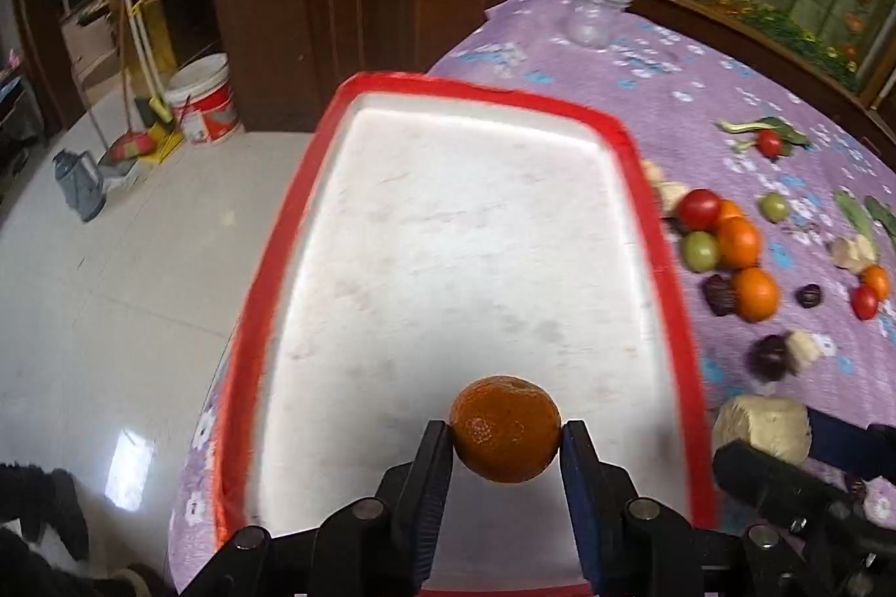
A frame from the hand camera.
(1) What's the actual width across the orange in inches? Tell me briefly.
Solution: Best guess: 1.3 inches.
(2) Compute the depth of the orange in camera coordinates. I need it in inches. Tell me briefly.
Solution: Roughly 4.4 inches.
(3) What's the distance from my viewpoint to the purple cloth in inches? Tell me briefly.
Solution: Roughly 16.1 inches.
(4) What's the depth to the white tray in inches? Tell me briefly.
Solution: 10.1 inches from the camera.
